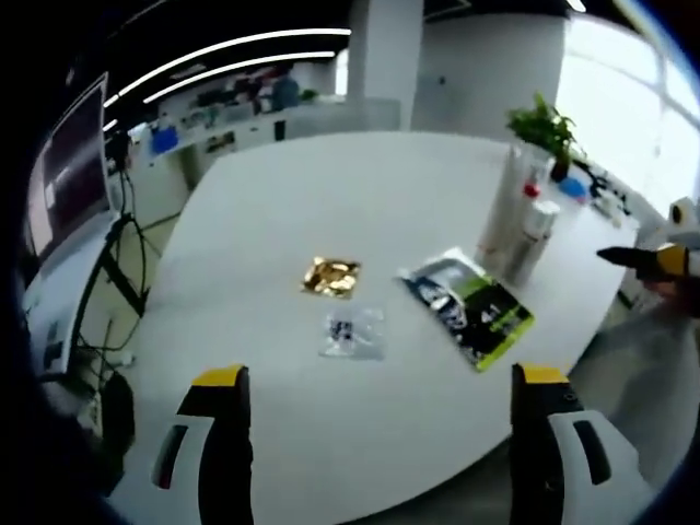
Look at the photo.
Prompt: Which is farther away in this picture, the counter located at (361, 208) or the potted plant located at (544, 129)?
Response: the potted plant

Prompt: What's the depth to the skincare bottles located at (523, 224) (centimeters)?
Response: 24.6 cm

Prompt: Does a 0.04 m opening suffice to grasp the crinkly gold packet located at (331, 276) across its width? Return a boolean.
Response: false

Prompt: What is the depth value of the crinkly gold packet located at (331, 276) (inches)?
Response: 11.5 in

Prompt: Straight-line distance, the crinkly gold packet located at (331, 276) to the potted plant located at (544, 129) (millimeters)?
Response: 1050 mm

